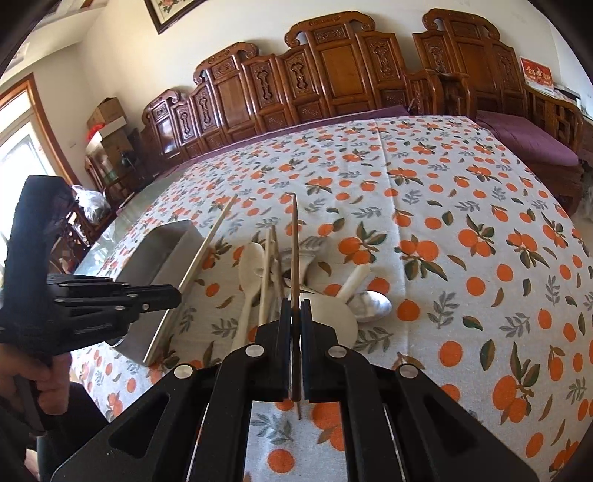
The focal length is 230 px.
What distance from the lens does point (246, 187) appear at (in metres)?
0.450

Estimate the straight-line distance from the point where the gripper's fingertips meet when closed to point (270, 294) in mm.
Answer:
95

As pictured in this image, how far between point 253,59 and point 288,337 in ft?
5.034

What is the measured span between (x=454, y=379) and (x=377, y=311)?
8.9 centimetres

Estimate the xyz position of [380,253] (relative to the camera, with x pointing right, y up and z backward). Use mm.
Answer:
(88, -4, -225)

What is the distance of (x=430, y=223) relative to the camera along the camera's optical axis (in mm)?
230

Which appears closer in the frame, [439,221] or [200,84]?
[439,221]

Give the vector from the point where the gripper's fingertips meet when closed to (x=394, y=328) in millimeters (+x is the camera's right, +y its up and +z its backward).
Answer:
(80, -27, -36)

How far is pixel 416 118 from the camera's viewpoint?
494 mm

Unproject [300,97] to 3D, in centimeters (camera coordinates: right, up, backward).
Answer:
(2.8, 87.5, -109.8)

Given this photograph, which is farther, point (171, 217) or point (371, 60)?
point (371, 60)

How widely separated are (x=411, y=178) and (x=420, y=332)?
9.34 inches

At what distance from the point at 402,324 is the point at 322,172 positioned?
0.996 feet

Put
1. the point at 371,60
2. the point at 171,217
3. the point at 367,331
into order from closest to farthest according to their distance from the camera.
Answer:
the point at 367,331
the point at 171,217
the point at 371,60

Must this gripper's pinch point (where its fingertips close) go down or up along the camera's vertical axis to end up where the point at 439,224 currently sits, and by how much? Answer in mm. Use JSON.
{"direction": "up", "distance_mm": 65}

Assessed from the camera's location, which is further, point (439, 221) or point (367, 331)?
point (439, 221)

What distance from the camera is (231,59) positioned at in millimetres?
1031

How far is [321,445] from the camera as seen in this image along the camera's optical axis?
117mm

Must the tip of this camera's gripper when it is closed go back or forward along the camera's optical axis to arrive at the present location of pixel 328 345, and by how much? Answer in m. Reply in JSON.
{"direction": "back", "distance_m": 0.050}

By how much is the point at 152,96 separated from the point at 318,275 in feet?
6.858

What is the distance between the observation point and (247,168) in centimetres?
53.0

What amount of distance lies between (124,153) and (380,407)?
2.149 meters

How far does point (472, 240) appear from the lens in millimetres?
191

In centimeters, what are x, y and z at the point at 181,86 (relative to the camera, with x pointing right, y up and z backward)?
(-85.9, 123.2, -123.6)

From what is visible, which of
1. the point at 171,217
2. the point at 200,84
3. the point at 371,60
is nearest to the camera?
the point at 171,217

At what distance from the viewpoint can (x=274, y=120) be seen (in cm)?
122.2

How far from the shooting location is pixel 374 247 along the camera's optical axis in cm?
23.3
